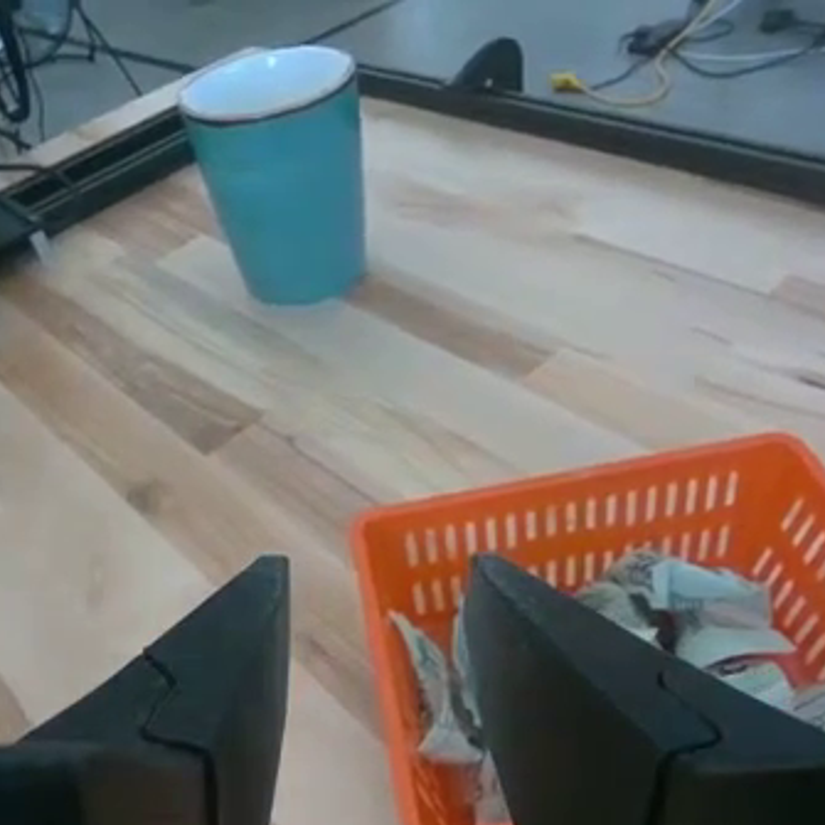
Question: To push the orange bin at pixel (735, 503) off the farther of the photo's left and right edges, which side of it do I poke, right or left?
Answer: right

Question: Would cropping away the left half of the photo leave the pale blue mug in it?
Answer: no

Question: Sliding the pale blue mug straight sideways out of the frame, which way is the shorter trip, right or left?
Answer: left

